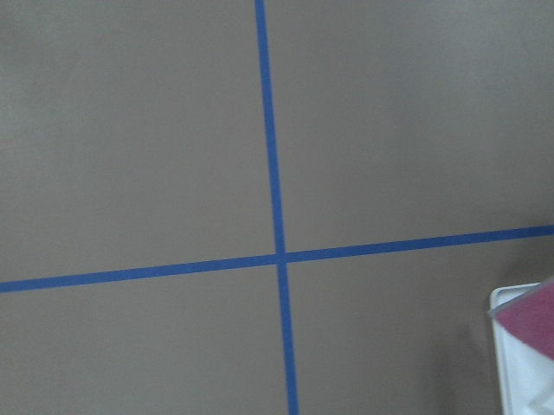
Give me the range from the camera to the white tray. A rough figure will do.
0.39 m
